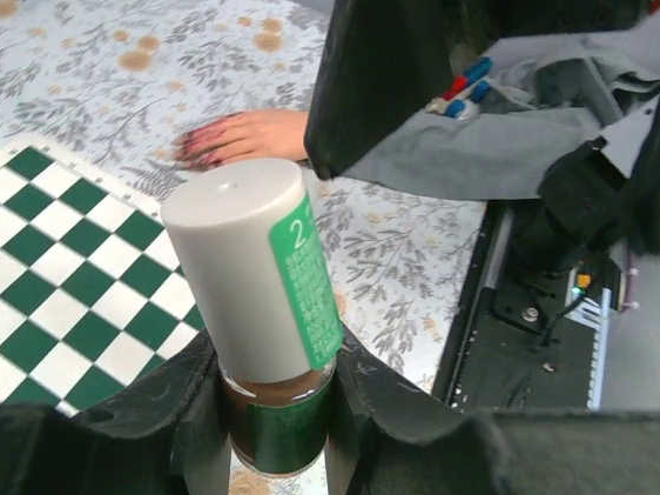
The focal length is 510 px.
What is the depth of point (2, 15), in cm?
65.6
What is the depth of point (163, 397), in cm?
8.4
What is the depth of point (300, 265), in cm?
7.7
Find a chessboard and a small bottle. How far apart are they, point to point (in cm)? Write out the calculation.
Chessboard: pixel (14, 301), depth: about 44.8 cm
Small bottle: pixel (236, 213), depth: about 7.0 cm
Offset across the image: about 23.9 cm
Depth offset = 44.8 - 7.0 = 37.8 cm
Distance = sqrt(offset across the image^2 + depth offset^2) = sqrt(23.9^2 + 37.8^2) = 44.7 cm
